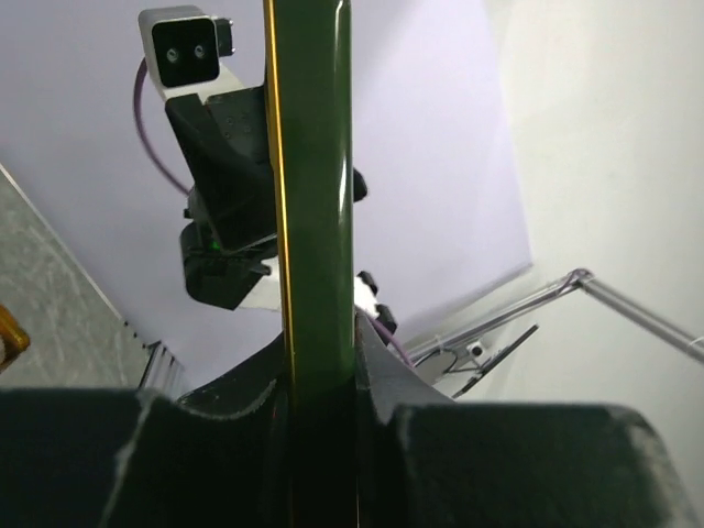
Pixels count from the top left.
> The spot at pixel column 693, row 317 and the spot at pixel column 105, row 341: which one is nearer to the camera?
spot at pixel column 105, row 341
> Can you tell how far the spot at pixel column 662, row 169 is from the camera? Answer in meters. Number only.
1.105
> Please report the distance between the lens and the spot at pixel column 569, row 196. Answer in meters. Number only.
1.078
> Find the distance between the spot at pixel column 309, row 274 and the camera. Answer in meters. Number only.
0.081
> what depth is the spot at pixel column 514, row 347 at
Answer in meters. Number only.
1.108
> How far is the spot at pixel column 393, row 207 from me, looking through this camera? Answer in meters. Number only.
0.942
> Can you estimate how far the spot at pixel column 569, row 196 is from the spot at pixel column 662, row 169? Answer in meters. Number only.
0.271
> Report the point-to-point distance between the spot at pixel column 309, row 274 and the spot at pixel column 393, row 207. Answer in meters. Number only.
0.877
